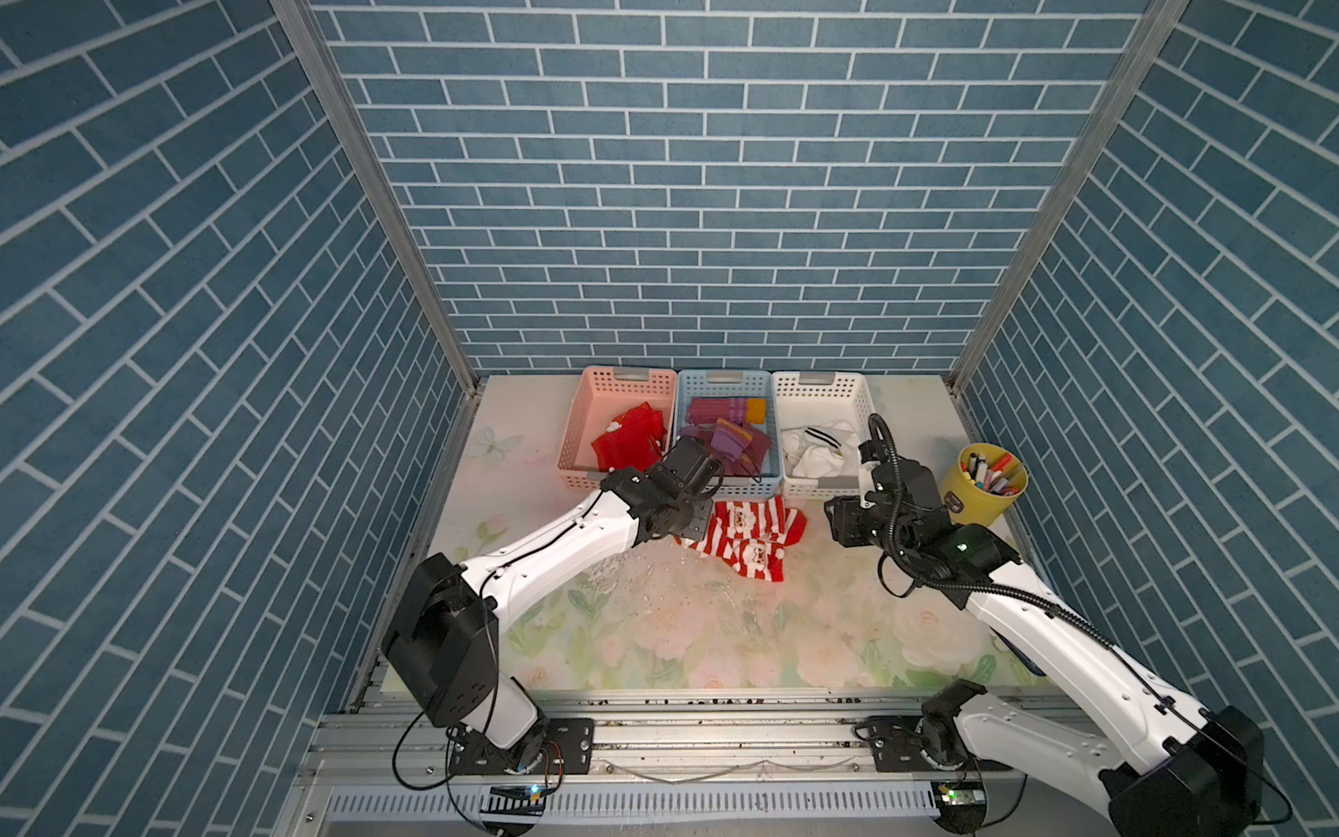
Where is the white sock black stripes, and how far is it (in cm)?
(821, 455), 100.5 cm
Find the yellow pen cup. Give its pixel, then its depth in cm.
(989, 478), 92.4 cm
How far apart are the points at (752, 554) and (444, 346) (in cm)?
81.9
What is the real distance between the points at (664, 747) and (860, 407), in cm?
76.4
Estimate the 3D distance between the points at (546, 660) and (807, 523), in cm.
51.4
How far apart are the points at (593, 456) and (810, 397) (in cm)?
50.4
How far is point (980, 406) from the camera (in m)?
1.198
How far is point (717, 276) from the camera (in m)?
1.046
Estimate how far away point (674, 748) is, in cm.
76.8
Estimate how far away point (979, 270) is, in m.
1.046
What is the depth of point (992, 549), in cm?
54.8
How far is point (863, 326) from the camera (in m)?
1.152
